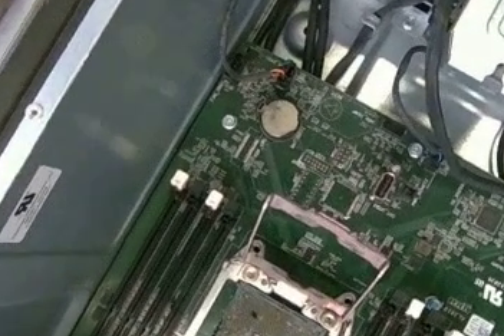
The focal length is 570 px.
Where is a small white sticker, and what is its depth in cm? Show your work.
Pixel: (38, 191)
Opposite edges: (7, 243), (51, 167)
Size in the image = sqrt((51 - 7)^2 + (243 - 167)^2) = 88 px
Real size ≈ 3.0 cm
Depth = focal length * real size / size in the image = 570 * 3.0 / 88 = 19.4 cm
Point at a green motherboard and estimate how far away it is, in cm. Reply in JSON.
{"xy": [289, 174], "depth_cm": 30.5}
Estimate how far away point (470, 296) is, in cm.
29.9
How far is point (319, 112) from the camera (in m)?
0.31
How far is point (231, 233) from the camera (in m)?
0.30
